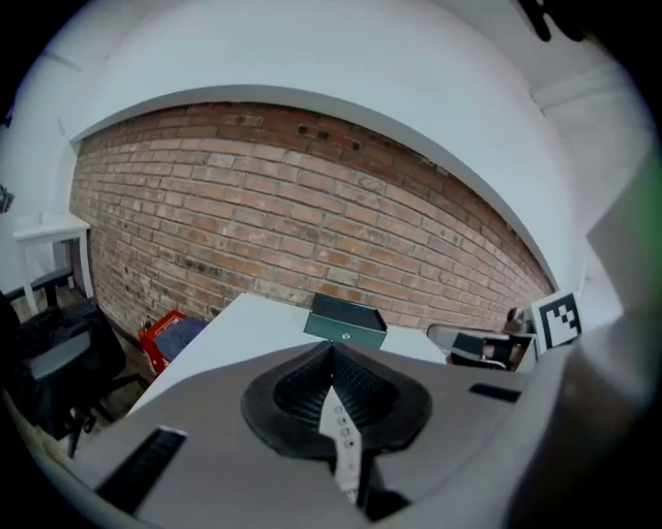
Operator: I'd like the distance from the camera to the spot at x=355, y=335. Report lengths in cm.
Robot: around 43.8 cm
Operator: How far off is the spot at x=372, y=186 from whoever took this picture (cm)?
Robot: around 50.9 cm
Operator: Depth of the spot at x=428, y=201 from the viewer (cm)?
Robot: around 53.7 cm
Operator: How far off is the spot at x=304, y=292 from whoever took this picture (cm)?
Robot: around 57.0 cm
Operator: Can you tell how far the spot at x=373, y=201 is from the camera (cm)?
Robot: around 52.2 cm
